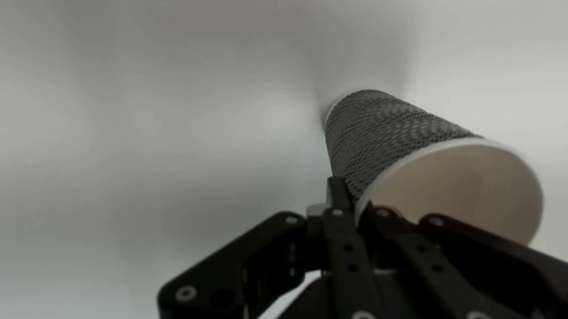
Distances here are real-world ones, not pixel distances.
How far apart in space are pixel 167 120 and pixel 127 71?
0.045 metres

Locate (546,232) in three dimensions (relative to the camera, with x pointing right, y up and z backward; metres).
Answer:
(0.244, -0.067, -0.306)

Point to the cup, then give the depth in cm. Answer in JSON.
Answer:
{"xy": [377, 128], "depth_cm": 16.8}

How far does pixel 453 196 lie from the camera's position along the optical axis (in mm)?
196

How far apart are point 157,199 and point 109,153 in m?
0.055

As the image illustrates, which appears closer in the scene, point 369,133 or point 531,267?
point 531,267

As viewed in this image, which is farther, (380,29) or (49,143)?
(49,143)

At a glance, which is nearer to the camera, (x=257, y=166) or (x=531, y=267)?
(x=531, y=267)

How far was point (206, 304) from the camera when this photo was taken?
0.274 feet

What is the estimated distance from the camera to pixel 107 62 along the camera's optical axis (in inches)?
9.27

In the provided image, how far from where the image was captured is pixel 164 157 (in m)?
0.269

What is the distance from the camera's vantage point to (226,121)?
25.6 cm

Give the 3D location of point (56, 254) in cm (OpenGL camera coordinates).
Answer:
(-21.9, -8.9, -31.1)

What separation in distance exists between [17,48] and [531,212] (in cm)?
33.6

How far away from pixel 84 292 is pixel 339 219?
0.328 meters

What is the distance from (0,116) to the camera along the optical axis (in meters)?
0.252

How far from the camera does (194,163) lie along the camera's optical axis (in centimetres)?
27.2

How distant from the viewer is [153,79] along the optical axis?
0.792ft
